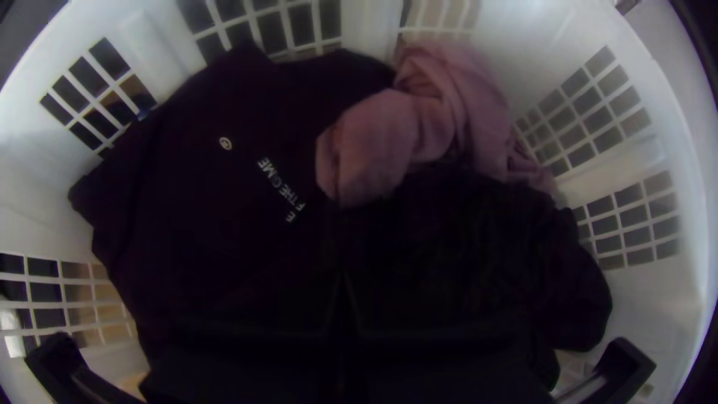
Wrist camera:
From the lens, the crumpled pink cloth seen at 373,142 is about 0.161 m away.
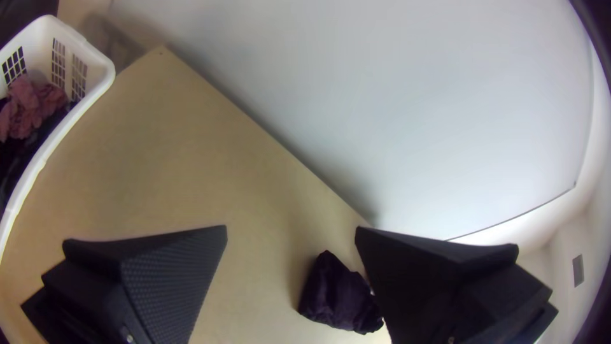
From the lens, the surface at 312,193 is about 0.608 m away.
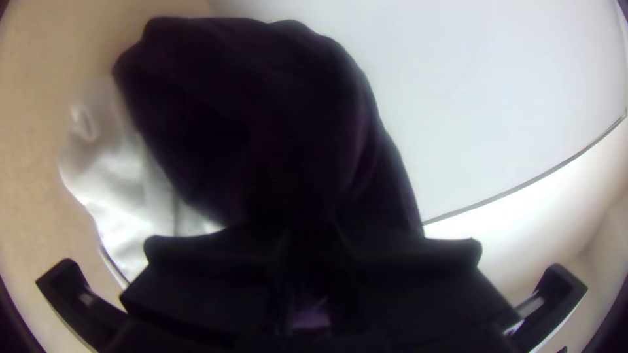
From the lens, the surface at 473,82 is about 0.374 m away.
